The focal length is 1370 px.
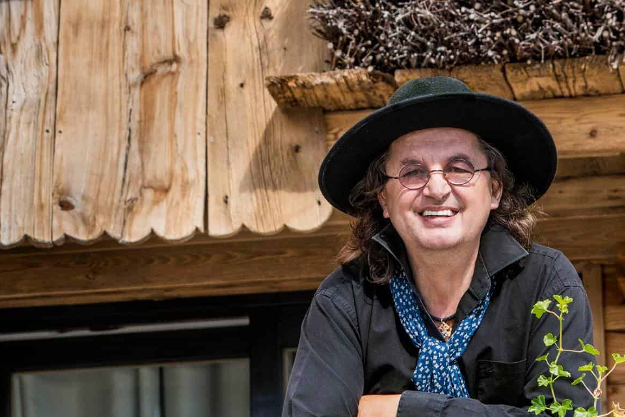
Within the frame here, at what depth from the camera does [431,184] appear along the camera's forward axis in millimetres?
2919

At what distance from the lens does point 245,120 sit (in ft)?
15.2

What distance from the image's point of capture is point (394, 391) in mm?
2891

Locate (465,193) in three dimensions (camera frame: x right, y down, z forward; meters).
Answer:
(0.33, -0.03, 2.92)

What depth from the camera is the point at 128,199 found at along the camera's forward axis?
4.60 metres

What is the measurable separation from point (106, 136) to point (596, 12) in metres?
1.70

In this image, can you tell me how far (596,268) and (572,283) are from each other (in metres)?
2.23

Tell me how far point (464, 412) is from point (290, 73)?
2.10 m

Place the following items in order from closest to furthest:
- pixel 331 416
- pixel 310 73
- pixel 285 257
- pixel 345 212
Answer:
1. pixel 331 416
2. pixel 345 212
3. pixel 310 73
4. pixel 285 257

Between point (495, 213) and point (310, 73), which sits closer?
point (495, 213)

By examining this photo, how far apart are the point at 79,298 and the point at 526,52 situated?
223 cm

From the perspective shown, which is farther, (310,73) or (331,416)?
(310,73)

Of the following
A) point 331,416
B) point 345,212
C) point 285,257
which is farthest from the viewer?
point 285,257

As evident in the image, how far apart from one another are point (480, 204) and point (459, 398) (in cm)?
48

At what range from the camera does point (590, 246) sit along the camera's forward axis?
505 centimetres

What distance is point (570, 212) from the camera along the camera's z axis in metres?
5.07

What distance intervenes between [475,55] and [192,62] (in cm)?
105

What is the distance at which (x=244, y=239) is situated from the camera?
17.1 ft

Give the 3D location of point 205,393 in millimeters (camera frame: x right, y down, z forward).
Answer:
(-419, 725, 5407)

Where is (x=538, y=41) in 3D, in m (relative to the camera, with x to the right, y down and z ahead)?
(0.68, -0.50, 4.09)

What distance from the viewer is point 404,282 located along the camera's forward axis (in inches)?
118

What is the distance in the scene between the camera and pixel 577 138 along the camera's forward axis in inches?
170

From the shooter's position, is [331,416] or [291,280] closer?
[331,416]
